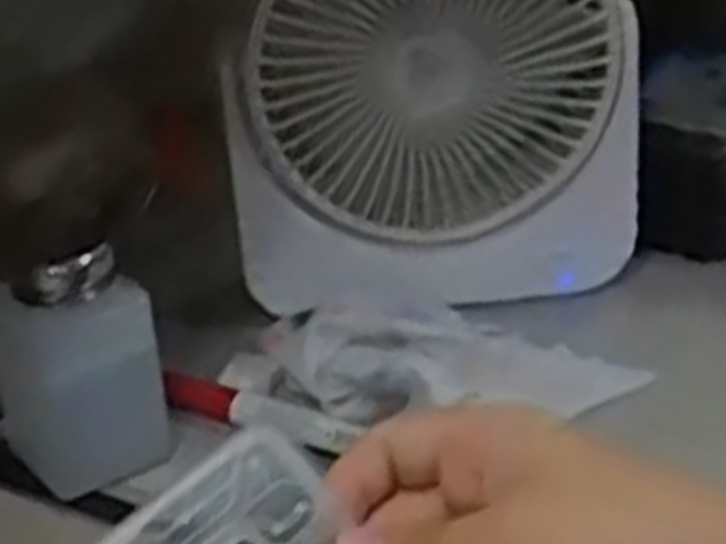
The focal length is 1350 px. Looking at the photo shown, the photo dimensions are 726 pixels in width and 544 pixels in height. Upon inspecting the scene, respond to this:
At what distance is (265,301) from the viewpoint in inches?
25.55

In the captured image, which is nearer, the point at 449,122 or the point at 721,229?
the point at 449,122

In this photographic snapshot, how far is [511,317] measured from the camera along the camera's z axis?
647 mm

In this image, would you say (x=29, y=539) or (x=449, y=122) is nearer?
(x=29, y=539)

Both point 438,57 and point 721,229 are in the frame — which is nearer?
point 438,57

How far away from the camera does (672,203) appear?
0.691 meters

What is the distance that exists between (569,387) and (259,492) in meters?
0.249

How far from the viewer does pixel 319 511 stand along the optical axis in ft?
1.313

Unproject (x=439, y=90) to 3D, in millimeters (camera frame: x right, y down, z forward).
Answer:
(35, -82, 611)

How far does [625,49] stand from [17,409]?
1.018 ft

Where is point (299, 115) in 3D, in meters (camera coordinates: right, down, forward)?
(-0.029, -0.071, 0.615)

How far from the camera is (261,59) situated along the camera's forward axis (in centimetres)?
59.8

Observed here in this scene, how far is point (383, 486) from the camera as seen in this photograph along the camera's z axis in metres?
0.418

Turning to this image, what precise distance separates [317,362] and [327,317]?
0.022 metres

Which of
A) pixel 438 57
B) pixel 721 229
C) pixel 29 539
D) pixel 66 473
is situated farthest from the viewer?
pixel 721 229

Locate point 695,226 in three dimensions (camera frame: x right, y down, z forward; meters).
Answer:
(0.172, -0.024, 0.694)

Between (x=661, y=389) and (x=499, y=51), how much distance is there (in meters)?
0.172

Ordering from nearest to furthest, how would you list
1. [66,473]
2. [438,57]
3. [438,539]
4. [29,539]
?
1. [438,539]
2. [29,539]
3. [66,473]
4. [438,57]

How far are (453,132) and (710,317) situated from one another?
15.5 centimetres

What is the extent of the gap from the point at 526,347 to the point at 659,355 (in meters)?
0.064

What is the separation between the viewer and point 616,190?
64.7cm

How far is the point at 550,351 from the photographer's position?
62.7 centimetres

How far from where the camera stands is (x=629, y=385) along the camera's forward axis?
61.5cm
